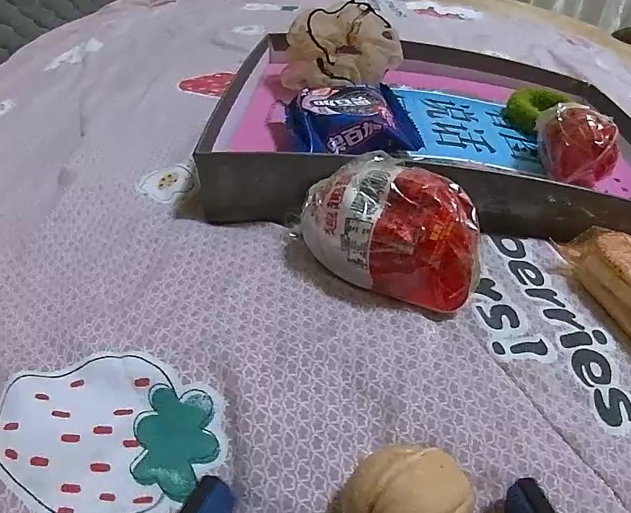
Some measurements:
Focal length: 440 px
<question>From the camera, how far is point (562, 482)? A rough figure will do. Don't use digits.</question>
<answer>ten centimetres</answer>
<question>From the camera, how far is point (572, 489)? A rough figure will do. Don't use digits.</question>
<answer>ten centimetres</answer>
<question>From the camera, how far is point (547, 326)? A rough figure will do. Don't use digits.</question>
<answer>sixteen centimetres</answer>
